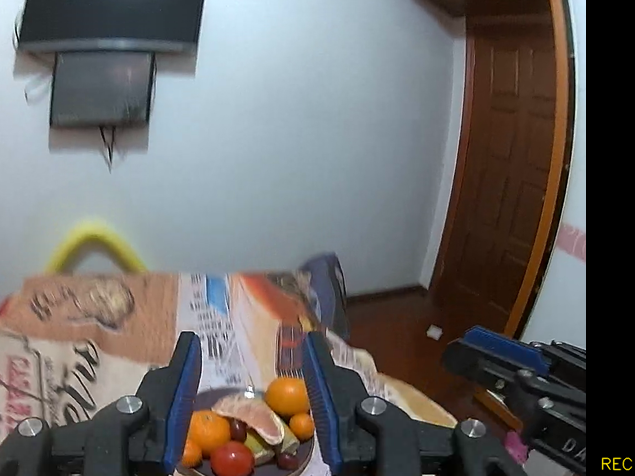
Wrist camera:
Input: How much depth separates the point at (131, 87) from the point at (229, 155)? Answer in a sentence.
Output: It's 0.350 meters farther away.
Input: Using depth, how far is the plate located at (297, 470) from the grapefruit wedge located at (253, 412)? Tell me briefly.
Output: Close to 0.093 meters.
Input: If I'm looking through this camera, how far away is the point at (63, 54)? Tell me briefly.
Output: Approximately 0.891 meters.
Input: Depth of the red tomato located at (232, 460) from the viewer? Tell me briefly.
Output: About 0.308 meters.
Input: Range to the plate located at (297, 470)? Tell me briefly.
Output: 0.335 meters.
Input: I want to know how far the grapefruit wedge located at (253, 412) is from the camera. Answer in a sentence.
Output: The depth is 0.377 meters.
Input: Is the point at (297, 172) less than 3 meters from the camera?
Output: yes
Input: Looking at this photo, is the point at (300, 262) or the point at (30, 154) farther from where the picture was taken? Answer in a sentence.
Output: I'd go with the point at (300, 262).
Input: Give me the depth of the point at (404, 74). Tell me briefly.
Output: Roughly 1.752 meters.
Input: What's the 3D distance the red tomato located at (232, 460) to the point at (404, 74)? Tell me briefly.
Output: Somewhere around 2.011 meters.
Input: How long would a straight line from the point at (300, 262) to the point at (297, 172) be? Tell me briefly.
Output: Approximately 0.470 meters.
